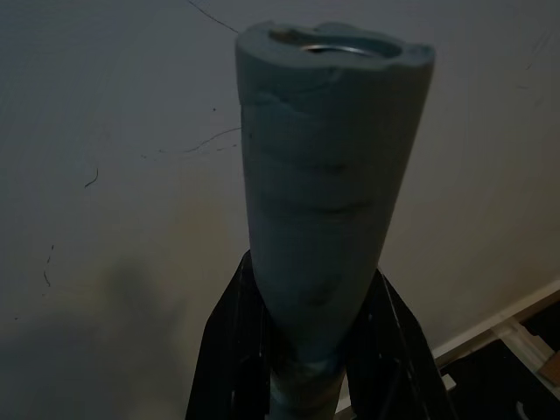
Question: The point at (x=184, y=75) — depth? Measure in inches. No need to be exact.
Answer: around 7 in

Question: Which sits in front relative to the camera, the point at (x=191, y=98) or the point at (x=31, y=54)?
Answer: the point at (x=31, y=54)

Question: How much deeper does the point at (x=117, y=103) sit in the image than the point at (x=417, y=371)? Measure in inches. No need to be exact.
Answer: around 4 in

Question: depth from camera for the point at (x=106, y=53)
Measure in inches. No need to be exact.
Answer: around 6 in

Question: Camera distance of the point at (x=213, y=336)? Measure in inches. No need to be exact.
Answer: around 3 in

